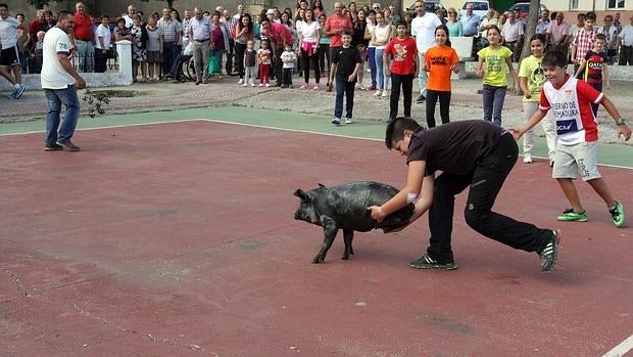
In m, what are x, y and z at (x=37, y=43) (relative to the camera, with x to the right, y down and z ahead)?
(-7.34, -3.54, 20.89)

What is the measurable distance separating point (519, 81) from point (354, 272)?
6230 millimetres

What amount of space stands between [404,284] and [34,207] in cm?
429

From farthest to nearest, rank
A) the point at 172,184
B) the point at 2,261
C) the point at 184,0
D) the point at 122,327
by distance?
1. the point at 184,0
2. the point at 172,184
3. the point at 2,261
4. the point at 122,327

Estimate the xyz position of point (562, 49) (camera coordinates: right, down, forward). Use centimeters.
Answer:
(237, -124, 766)

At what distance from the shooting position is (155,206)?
8250 millimetres

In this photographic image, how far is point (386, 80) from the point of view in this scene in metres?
18.1

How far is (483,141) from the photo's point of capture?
5.75 metres

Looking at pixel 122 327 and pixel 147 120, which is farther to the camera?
pixel 147 120

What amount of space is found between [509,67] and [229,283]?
7.97 m

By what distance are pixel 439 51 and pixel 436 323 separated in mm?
8668

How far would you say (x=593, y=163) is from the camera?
7.50 metres

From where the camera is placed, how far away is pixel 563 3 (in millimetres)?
47250

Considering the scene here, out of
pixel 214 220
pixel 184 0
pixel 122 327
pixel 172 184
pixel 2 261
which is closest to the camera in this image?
pixel 122 327

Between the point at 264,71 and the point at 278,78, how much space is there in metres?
0.40

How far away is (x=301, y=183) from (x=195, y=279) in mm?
3640

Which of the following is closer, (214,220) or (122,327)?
(122,327)

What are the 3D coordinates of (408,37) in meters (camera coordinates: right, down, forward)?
(1.70, -2.60, 14.63)

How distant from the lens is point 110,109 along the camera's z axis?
55.3ft

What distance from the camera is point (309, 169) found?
1030cm

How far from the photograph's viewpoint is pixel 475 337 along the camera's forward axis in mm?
4836

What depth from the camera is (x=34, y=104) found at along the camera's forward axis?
17.2 meters

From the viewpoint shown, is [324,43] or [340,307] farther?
[324,43]
